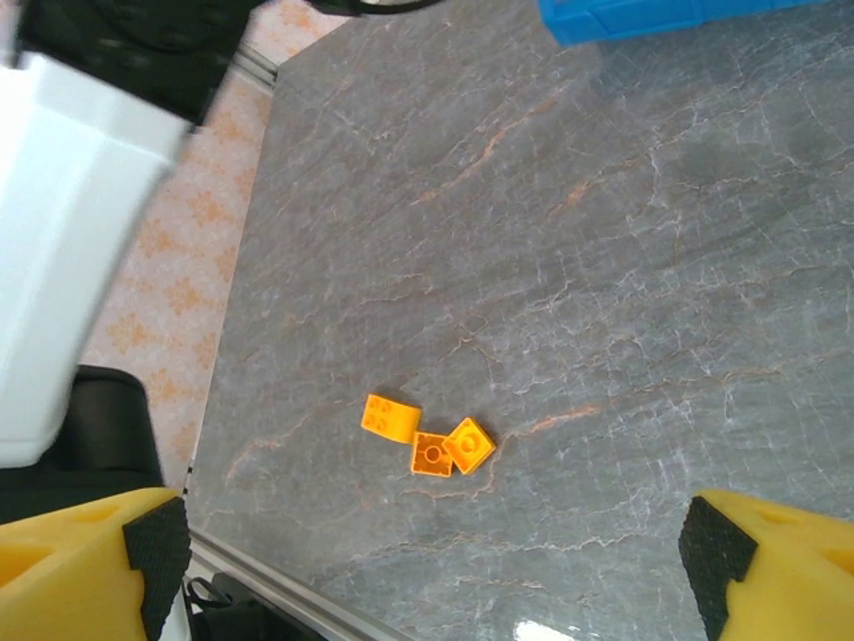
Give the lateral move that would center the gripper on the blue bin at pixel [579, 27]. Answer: Centering the tool tip on the blue bin calls for a sideways translation of 112mm right.
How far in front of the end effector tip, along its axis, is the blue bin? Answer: In the pointing direction, the distance still to close between the jaws and the blue bin is 383mm.
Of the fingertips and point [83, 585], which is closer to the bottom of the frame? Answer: Point [83, 585] is nearer the bottom of the frame than the fingertips.
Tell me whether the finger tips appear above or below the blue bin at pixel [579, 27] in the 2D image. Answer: The finger tips appear below the blue bin at pixel [579, 27] in the 2D image.
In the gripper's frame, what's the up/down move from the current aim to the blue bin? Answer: In the gripper frame, the blue bin's up/down displacement from the approach line is 98mm up.
